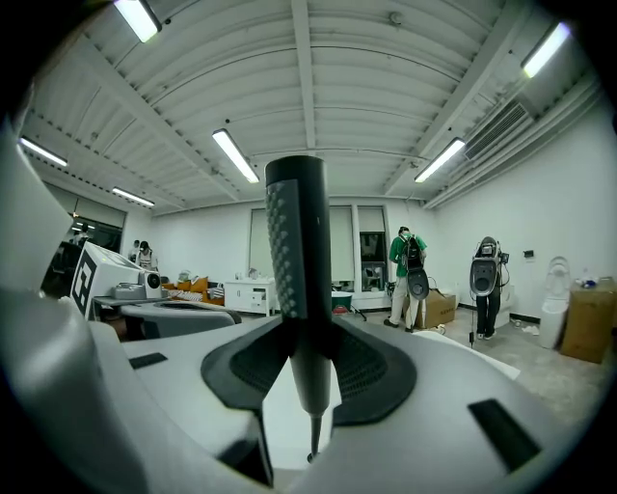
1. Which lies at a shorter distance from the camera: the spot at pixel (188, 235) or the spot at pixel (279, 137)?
the spot at pixel (279, 137)
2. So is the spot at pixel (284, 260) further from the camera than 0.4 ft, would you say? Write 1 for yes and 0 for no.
0
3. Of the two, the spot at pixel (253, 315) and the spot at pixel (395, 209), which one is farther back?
the spot at pixel (395, 209)
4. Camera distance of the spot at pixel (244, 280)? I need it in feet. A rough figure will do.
10 ft
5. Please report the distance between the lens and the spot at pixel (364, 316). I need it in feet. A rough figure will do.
9 ft
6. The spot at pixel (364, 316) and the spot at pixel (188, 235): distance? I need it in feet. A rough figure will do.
17 ft
